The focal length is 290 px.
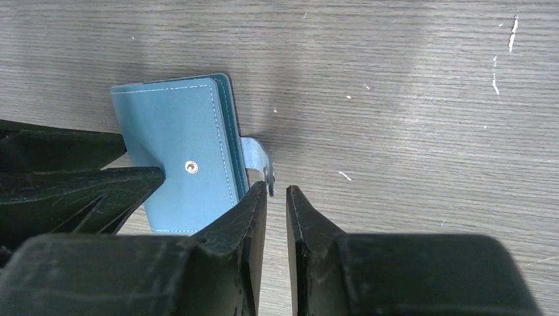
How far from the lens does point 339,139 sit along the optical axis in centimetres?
17.9

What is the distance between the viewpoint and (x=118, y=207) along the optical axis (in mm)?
167

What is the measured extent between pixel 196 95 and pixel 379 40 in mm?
107

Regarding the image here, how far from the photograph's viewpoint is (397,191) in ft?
0.606

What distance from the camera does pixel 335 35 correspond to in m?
0.157

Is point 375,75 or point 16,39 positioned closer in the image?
point 375,75

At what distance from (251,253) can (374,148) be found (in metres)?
0.119

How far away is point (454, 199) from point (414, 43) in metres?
0.100

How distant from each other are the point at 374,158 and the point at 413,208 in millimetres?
44

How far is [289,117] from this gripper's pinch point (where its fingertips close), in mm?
52

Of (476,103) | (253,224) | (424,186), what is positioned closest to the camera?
(253,224)

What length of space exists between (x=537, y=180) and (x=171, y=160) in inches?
8.83

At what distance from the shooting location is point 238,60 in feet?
0.561

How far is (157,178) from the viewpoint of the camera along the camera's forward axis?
0.182 meters

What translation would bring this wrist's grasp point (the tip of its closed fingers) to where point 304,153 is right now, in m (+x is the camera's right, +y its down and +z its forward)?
(0.018, -0.020, 0.036)

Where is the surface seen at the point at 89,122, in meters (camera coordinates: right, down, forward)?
(-0.138, -0.026, 0.203)

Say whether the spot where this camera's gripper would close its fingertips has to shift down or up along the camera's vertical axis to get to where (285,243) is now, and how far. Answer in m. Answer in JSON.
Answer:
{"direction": "down", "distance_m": 0.047}

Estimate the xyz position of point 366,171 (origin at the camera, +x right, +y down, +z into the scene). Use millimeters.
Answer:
(55, 8, 183)

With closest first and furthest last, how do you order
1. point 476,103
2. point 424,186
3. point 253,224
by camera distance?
point 253,224 → point 476,103 → point 424,186

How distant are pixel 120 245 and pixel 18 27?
0.237 m

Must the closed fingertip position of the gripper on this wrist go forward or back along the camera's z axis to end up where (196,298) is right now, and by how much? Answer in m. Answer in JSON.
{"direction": "back", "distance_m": 0.106}

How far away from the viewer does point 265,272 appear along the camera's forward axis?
0.751 ft

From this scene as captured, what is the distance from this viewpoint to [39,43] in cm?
18.7

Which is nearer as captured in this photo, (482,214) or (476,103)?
(476,103)

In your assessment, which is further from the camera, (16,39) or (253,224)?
(16,39)

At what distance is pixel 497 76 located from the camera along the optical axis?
152 millimetres

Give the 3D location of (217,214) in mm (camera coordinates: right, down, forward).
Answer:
(-43, 37, 192)
